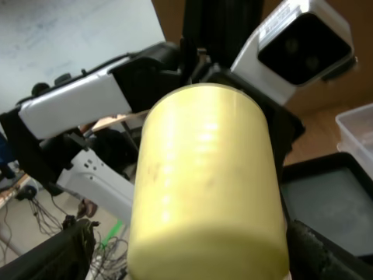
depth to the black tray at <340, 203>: 53.8 cm
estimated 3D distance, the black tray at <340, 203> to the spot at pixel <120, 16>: 313.4 cm
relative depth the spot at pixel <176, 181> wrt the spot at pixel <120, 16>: -289.8 cm
